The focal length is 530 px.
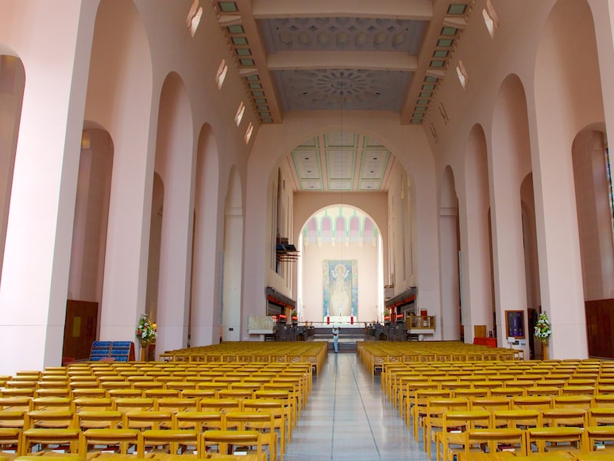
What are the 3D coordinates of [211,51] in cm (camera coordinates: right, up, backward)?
(-261, 494, -1491)

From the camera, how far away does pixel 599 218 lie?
1454cm

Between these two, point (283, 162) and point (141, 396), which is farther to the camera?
point (283, 162)

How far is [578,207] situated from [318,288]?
2945 cm

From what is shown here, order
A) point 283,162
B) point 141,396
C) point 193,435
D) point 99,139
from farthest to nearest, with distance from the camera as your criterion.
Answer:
point 283,162, point 99,139, point 141,396, point 193,435

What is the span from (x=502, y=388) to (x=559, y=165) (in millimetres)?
7508

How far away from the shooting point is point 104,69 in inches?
454

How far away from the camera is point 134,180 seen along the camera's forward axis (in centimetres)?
1068

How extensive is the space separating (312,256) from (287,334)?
2078 centimetres

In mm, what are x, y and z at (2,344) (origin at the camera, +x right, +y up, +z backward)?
(-4071, -1532, -7479)

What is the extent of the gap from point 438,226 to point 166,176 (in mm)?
11519

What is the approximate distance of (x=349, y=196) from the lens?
3635cm

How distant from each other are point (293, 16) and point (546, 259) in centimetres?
945

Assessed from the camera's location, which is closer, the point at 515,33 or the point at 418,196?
the point at 515,33

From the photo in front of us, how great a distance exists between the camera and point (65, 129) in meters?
7.89

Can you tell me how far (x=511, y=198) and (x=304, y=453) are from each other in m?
10.7

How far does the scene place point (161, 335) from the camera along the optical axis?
13.0 metres

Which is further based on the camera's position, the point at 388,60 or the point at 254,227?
the point at 254,227

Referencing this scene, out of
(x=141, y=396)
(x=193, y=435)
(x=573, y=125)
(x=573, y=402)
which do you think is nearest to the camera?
(x=193, y=435)

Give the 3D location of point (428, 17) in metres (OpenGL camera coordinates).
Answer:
(3.39, 5.94, -14.60)

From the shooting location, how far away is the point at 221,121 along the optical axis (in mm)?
17368

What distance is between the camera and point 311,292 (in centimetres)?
4344

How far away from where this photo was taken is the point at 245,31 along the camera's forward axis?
1528cm
